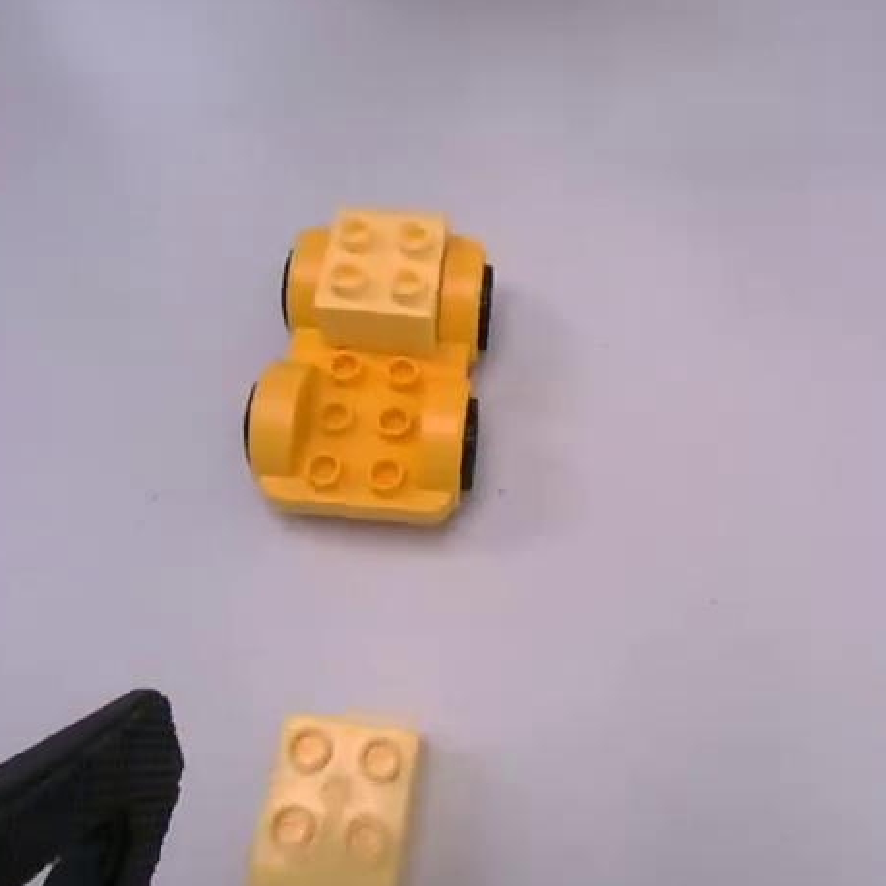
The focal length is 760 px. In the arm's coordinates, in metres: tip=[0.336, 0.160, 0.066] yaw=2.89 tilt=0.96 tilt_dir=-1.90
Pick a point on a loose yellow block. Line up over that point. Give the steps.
Loose yellow block: at (333, 817)
Spot straight below the gripper: (494, 796)
Offset right in the picture: about -0.036 m
Offset up in the picture: about -0.006 m
Picture right, in the arm's axes = (cos(yaw), sin(yaw)) = (cos(2.89), sin(2.89)) = (-0.969, 0.249)
Picture up, in the arm's axes = (-sin(yaw), cos(yaw)) = (-0.249, -0.969)
Move = offset right * picture right + offset up * picture up = -0.036 * (-0.969, 0.249) + (-0.006) * (-0.249, -0.969) = (0.036, -0.003) m
Goal = tip + move = (0.336, 0.160) + (0.036, -0.003) = (0.372, 0.157) m
Distance to move = sqrt(0.036^2 + (-0.003)^2) = 0.036 m
Lined up before moving (within 0.02 m)? 0.036 >= 0.02, so no
